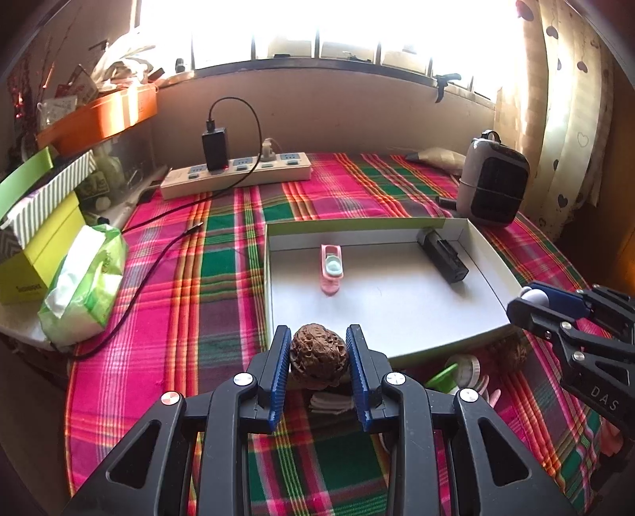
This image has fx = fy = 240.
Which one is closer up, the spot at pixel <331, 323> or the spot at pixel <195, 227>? The spot at pixel <331, 323>
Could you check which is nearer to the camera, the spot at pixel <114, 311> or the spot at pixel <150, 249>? The spot at pixel <114, 311>
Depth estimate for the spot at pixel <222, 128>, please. 31.8cm
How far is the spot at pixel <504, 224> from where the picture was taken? 29.9cm
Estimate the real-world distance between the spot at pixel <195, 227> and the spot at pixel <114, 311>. 14.1cm
